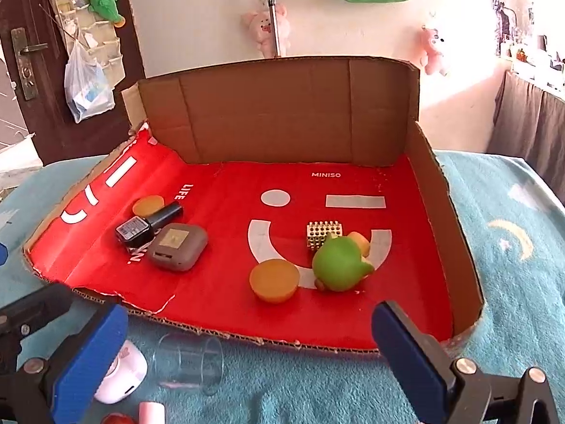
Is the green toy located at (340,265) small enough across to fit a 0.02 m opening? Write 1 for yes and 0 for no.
0
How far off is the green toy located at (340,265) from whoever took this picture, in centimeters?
20.5 cm
